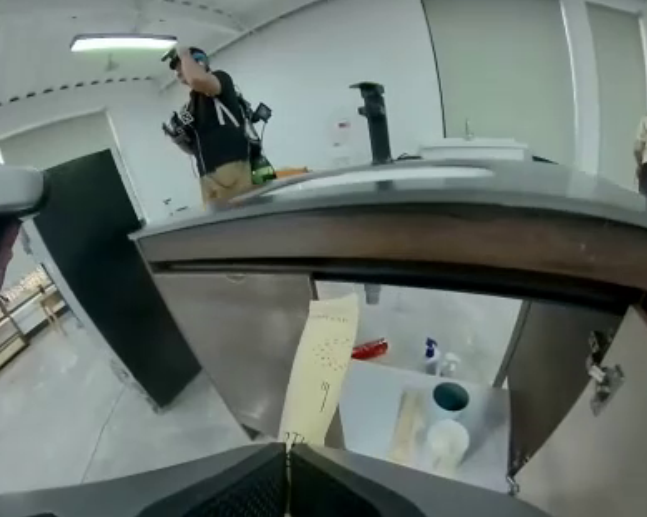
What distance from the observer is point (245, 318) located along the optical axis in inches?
14.96

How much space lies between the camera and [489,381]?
839 mm

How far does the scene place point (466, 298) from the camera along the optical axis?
136.8 cm

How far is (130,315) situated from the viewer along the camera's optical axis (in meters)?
0.79

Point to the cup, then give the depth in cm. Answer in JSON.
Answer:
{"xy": [449, 399], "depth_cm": 47.5}

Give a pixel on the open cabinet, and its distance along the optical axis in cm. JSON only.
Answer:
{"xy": [378, 386], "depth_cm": 63.4}

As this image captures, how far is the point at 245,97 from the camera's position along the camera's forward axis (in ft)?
10.86

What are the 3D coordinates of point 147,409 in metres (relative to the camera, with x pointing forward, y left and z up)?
(0.856, 0.820, -0.668)

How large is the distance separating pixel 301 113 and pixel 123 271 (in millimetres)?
3090

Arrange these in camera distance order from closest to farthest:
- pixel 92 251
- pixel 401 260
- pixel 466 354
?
1. pixel 401 260
2. pixel 92 251
3. pixel 466 354

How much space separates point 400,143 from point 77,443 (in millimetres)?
3801

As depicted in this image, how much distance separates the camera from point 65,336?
172.3 cm

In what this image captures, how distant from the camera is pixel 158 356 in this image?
0.88 meters

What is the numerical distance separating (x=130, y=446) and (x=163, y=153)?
175.91 inches

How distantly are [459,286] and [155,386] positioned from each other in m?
1.16

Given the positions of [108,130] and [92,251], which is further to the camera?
[108,130]

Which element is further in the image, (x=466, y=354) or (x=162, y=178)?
(x=162, y=178)

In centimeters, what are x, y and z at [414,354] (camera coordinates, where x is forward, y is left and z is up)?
(104.2, -41.8, -41.4)

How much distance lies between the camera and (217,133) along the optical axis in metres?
1.37
